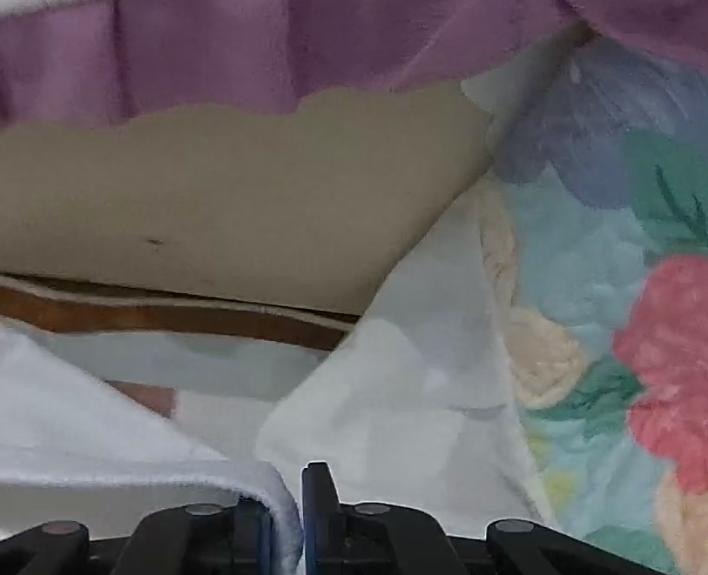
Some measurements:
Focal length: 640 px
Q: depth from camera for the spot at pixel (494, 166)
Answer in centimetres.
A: 25.0 cm
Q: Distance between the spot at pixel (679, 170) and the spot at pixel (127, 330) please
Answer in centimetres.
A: 27.8 cm
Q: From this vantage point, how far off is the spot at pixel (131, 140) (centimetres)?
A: 26.3 cm
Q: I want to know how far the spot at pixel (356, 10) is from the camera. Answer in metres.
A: 0.182 m
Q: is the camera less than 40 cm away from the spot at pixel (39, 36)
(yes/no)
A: Yes
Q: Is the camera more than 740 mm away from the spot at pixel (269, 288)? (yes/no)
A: No
